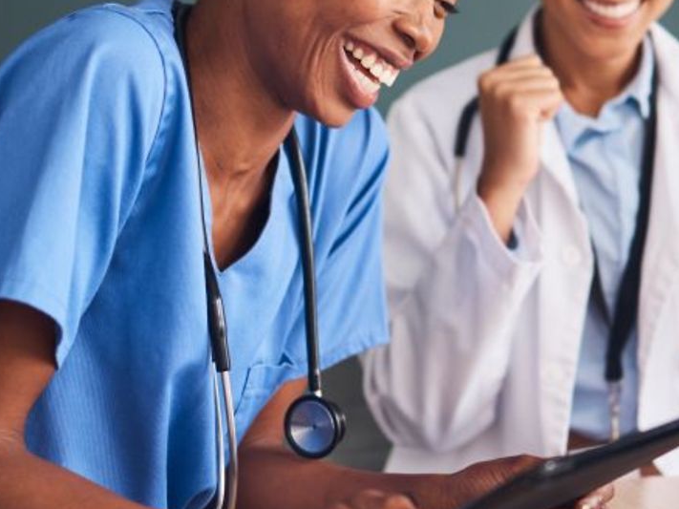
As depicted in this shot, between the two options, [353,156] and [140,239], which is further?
[353,156]

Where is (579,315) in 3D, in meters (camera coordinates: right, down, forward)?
(0.34, 0.09, 1.96)

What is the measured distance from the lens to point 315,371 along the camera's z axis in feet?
3.89

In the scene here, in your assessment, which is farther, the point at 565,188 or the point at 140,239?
the point at 565,188

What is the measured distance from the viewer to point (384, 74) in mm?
1152

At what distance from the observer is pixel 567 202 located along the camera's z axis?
2007 mm

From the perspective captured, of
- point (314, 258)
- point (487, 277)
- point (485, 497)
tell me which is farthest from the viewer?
point (487, 277)

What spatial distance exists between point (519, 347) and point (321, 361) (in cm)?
75

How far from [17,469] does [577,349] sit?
119cm

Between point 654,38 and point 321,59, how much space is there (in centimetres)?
122

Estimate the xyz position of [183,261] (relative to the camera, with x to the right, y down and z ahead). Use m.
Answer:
(-0.12, 0.01, 1.07)

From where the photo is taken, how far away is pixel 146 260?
1078mm

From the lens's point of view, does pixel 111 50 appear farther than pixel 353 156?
No

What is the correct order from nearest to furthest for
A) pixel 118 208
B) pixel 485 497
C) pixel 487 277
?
pixel 485 497, pixel 118 208, pixel 487 277

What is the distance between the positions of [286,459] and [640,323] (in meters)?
0.94

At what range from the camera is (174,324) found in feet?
3.53

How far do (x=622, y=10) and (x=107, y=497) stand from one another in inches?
54.4

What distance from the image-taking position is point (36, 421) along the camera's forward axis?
1066 millimetres

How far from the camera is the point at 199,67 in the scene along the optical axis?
45.9 inches

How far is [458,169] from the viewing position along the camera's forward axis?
6.86 feet

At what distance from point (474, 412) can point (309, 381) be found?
0.83 metres

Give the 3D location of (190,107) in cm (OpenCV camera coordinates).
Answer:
(-11, -11, 106)

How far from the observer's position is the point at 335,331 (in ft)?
4.42
